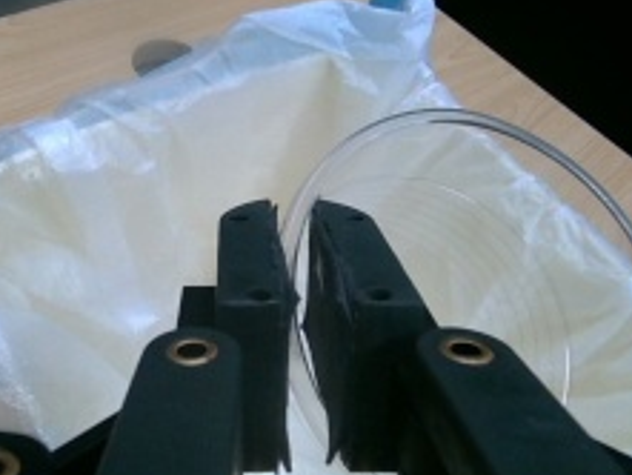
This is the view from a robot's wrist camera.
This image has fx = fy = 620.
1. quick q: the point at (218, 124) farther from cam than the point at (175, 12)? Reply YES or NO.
NO.
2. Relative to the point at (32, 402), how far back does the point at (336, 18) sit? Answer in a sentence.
Along the depth axis, the point at (336, 18) lies beyond the point at (32, 402) by 8.5 cm.
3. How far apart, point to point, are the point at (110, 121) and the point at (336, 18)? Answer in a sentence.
A straight line from the point at (110, 121) to the point at (336, 18) would be 8.3 cm long.
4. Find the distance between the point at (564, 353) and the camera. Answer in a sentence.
The distance between the lens and the point at (564, 353) is 20.1 cm.
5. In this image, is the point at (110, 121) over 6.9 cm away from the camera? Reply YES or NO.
YES.
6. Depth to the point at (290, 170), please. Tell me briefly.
The point at (290, 170) sits 22.0 cm from the camera.
